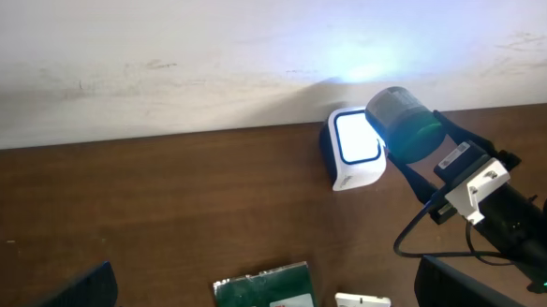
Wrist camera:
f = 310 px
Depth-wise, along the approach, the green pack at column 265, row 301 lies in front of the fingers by 23.8 cm.
